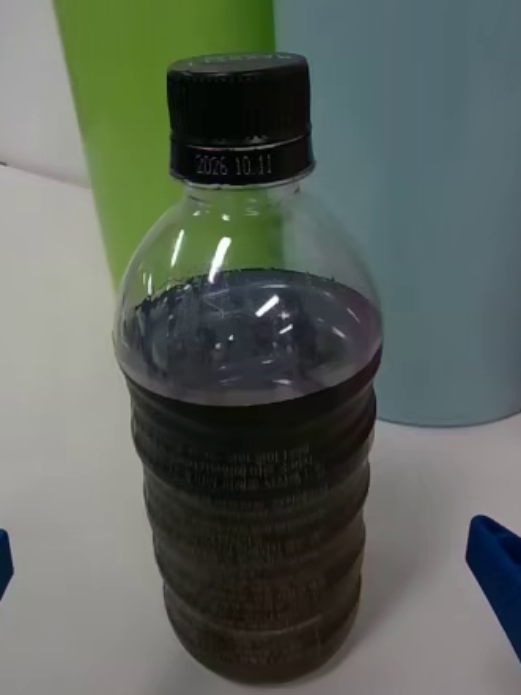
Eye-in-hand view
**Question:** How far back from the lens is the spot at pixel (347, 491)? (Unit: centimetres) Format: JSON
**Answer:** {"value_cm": 16.3}

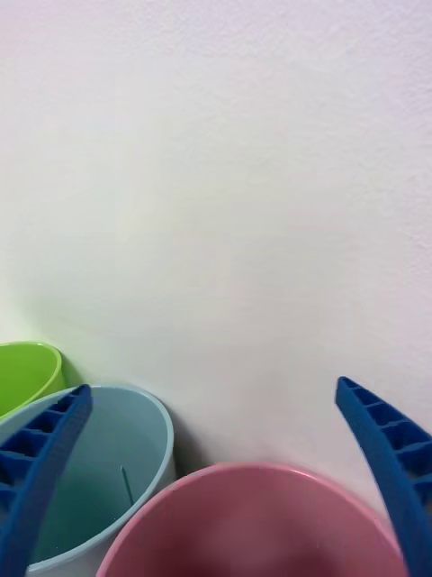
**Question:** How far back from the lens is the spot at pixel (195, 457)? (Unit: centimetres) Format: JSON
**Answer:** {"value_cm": 32.0}

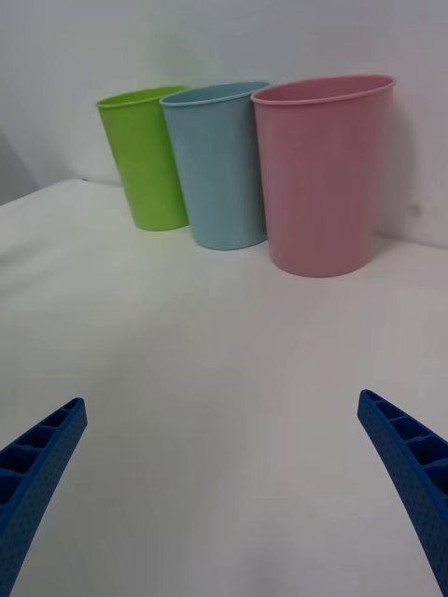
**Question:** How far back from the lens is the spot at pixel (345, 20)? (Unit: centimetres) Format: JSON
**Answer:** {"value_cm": 45.1}

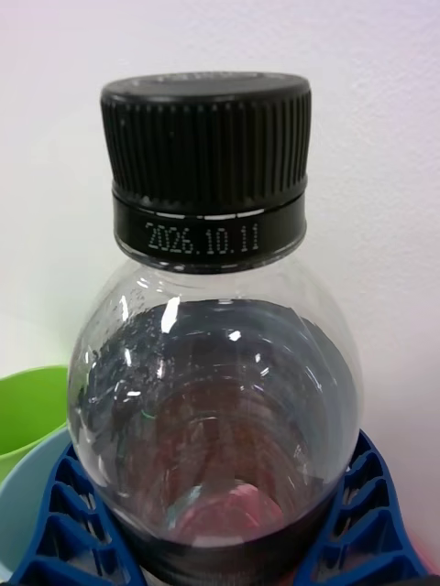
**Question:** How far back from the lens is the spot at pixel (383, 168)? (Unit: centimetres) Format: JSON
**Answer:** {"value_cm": 17.3}

